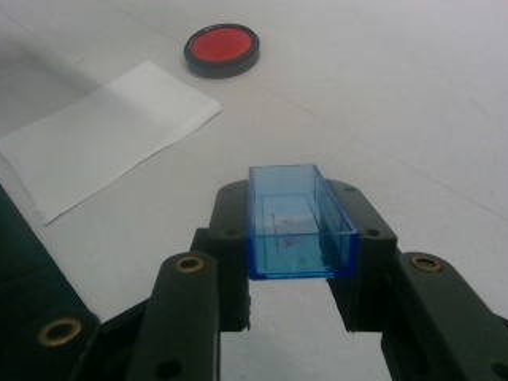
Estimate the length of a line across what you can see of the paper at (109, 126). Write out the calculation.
Physical size: about 14.7 cm
Endpoints: (22, 182), (180, 82)
Size in pixels = sqrt((180 - 22)^2 + (182 - 82)^2) = 187 px
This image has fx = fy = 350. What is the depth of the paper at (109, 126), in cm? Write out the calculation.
Depth = focal length * physical size / size in pixels = 350 * 14.7 / 187 = 27.5 cm
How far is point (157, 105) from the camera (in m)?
0.29
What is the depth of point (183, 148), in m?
0.26
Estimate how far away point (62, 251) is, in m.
0.21
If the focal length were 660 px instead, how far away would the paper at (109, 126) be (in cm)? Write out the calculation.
Depth = focal length * physical size / size in pixels = 660 * 14.7 / 187 = 51.9 cm
